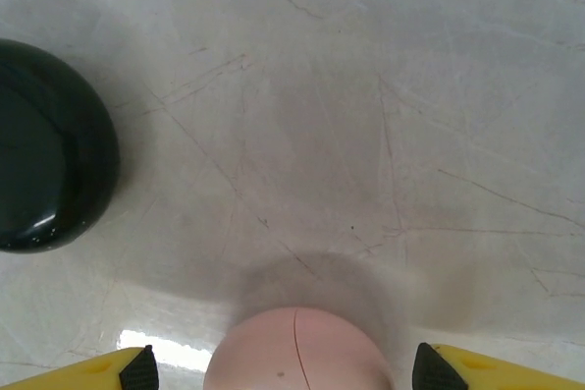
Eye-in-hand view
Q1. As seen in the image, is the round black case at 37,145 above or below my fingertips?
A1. Above.

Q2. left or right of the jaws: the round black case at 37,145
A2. Left.

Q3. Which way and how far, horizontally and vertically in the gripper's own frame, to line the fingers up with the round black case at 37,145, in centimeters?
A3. 5.3 cm left; 5.0 cm up.

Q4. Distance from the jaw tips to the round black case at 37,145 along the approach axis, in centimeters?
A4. Roughly 1.3 cm.

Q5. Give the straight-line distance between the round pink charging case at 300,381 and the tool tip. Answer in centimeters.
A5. Roughly 0.7 cm.

